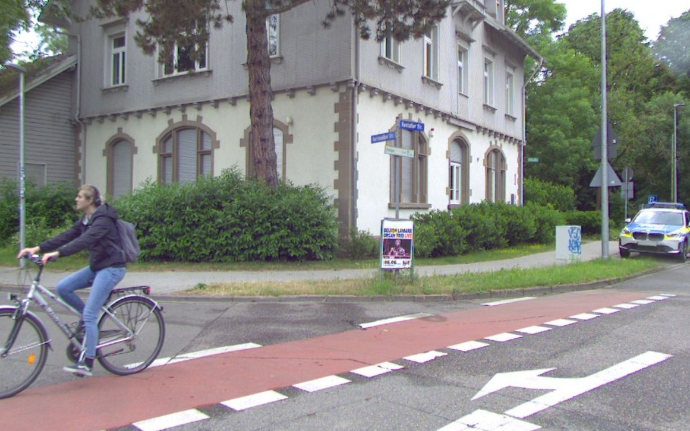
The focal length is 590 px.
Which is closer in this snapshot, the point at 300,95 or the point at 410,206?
the point at 300,95

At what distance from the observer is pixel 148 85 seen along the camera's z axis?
67.3 feet

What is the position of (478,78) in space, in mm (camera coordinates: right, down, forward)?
(5397, -5378, 24333)

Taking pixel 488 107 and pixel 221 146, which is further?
pixel 488 107

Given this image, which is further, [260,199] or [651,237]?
[651,237]

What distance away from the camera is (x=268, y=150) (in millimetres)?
14596

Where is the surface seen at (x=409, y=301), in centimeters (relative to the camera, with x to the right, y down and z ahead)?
(106, 136, 980)

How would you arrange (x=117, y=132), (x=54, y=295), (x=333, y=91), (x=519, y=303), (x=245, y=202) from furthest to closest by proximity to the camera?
(x=117, y=132)
(x=333, y=91)
(x=245, y=202)
(x=519, y=303)
(x=54, y=295)

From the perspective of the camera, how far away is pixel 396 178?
62.2 feet

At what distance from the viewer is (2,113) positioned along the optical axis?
2079cm

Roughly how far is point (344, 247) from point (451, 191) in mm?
8344

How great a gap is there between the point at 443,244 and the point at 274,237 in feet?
17.4

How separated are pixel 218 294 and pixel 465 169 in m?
16.1

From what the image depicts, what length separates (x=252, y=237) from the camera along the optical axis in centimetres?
1353

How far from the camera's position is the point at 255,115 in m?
14.4

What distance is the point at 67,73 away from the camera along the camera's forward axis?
2298 cm

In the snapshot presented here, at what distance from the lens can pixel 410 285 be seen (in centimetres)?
1057

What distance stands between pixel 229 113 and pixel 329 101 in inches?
151

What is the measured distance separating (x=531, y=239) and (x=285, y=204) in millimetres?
12935

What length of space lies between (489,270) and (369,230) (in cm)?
322

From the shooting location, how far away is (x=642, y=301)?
32.7 feet

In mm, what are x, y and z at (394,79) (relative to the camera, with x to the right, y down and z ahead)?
(1533, -4055, 18251)

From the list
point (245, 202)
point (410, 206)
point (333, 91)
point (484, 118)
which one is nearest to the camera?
point (245, 202)
